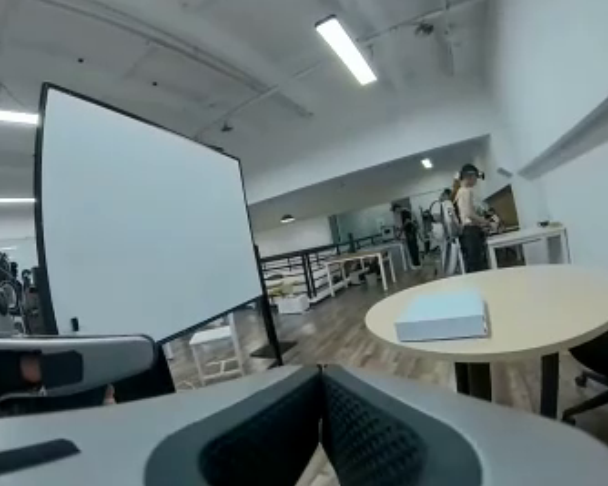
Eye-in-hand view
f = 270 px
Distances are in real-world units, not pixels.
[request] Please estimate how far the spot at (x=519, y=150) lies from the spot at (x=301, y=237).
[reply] The spot at (x=519, y=150) and the spot at (x=301, y=237) sit about 4317 millimetres from each other.
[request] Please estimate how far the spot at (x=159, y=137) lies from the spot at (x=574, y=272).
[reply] The spot at (x=159, y=137) and the spot at (x=574, y=272) sit about 1873 millimetres from each other.
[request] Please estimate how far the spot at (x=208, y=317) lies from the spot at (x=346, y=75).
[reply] The spot at (x=208, y=317) and the spot at (x=346, y=75) sit about 3787 millimetres from each other.
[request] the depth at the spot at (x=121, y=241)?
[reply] The camera is separated from the spot at (x=121, y=241) by 862 millimetres.
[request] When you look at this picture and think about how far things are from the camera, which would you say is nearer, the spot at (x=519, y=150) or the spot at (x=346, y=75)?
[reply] Between the spot at (x=519, y=150) and the spot at (x=346, y=75), the one that comes first in depth is the spot at (x=519, y=150).
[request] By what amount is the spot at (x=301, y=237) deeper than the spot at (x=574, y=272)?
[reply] Along the viewing axis, the spot at (x=301, y=237) lies beyond the spot at (x=574, y=272) by 5053 millimetres.
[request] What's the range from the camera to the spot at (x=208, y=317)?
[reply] Measured from the camera, the spot at (x=208, y=317) is 1195 millimetres away.
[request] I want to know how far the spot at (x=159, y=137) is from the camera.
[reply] Seen from the camera, the spot at (x=159, y=137) lies at a depth of 1099 millimetres.
